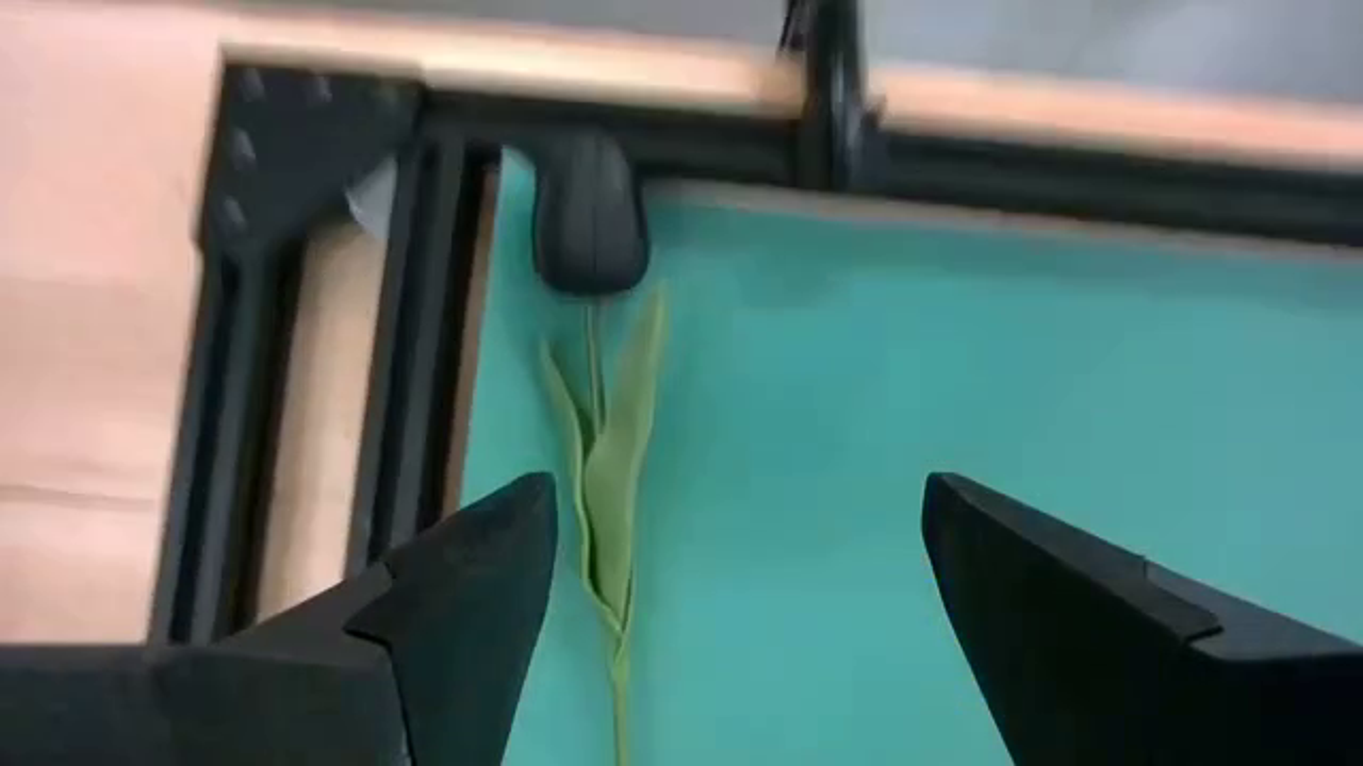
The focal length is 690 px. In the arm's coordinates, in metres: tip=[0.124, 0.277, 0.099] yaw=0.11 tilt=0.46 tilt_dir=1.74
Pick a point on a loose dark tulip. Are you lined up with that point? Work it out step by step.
Loose dark tulip: at (590, 224)
Going straight down, the gripper lands at: (730, 489)
Gap right in the picture: about -0.038 m
Gap up in the picture: about 0.075 m
Picture right, in the arm's axes = (cos(yaw), sin(yaw)) = (cos(0.11), sin(0.11)) = (0.994, 0.110)
Picture up, in the arm's axes = (-sin(yaw), cos(yaw)) = (-0.110, 0.994)
Move = gap right * picture right + gap up * picture up = -0.038 * (0.994, 0.110) + 0.075 * (-0.110, 0.994) = (-0.046, 0.070) m
Goal = tip + move = (0.124, 0.277) + (-0.046, 0.070) = (0.078, 0.347) m
Distance to move = sqrt((-0.046)^2 + 0.070^2) = 0.084 m
Lined up (within 0.02 m)? 0.084 >= 0.02, so no
